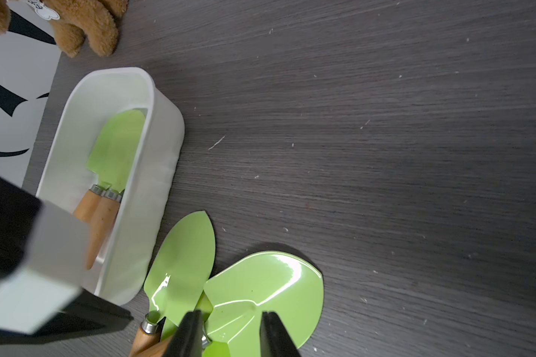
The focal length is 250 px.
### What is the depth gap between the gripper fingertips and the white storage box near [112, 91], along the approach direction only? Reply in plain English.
Ignoring sideways offset, the white storage box near [112, 91] is ahead of the fingertips along the gripper's axis by 26 cm.

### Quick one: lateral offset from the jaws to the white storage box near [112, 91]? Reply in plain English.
The lateral offset of the white storage box near [112, 91] from the gripper fingertips is 15 cm to the left.

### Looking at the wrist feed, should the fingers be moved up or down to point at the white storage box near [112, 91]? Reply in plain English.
For the fingers to point right at the white storage box near [112, 91], the wrist-cam view says move up.

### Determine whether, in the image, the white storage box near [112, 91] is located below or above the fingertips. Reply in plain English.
In the image, the white storage box near [112, 91] is above the fingertips.

